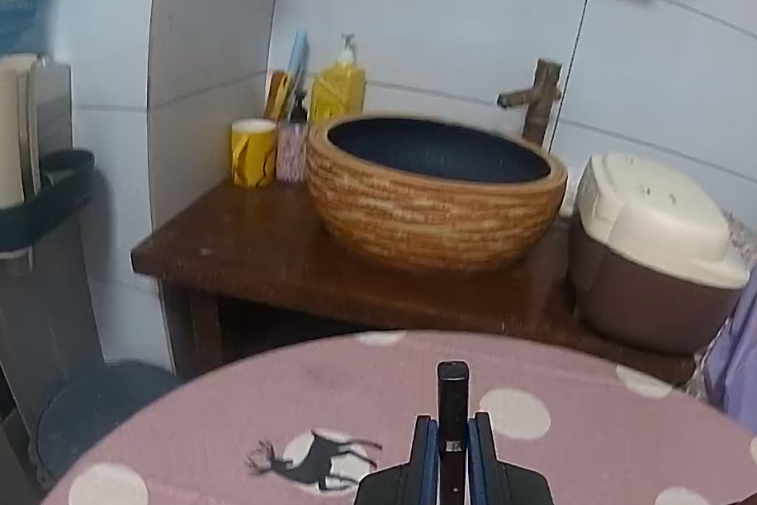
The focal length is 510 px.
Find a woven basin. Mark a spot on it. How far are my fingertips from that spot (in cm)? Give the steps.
Where the fingertips would meet: pixel (451, 432), depth ≈ 13.1 cm
Woven basin: pixel (417, 194), depth ≈ 57.5 cm
Forward = object depth − fingertip depth = 57.5 − 13.1 = 44.4 cm
Right of the fingertips ≈ -4.0 cm
Down from the fingertips ≈ -15.6 cm
Straight-line distance = √(forward² + right² + down²) = √(44.4² + (-4.0)² + (-15.6)²) = 47.2 cm
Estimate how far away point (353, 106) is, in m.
0.898
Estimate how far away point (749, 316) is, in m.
0.631
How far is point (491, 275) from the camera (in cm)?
71.5
